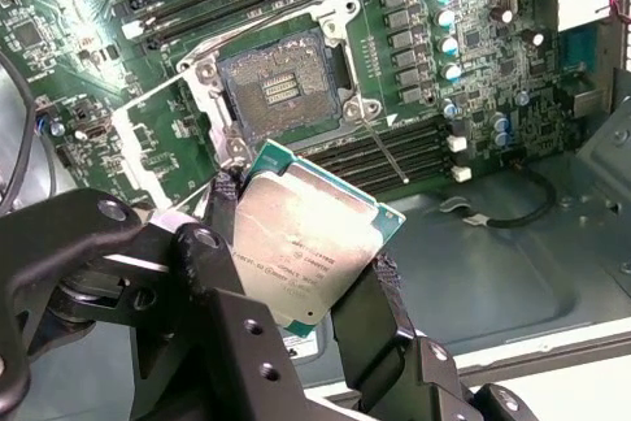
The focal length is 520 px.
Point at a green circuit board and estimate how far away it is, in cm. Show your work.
Pixel: (292, 53)
Endpoints: (31, 85), (557, 85)
Apparent size = 557 - 31 = 526 px
Real size ≈ 29.9 cm
Depth = focal length × real size / apparent size = 520 × 29.9 / 526 = 29.6 cm
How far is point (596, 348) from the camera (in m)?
0.200
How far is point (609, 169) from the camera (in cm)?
23.8
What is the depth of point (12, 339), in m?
0.067
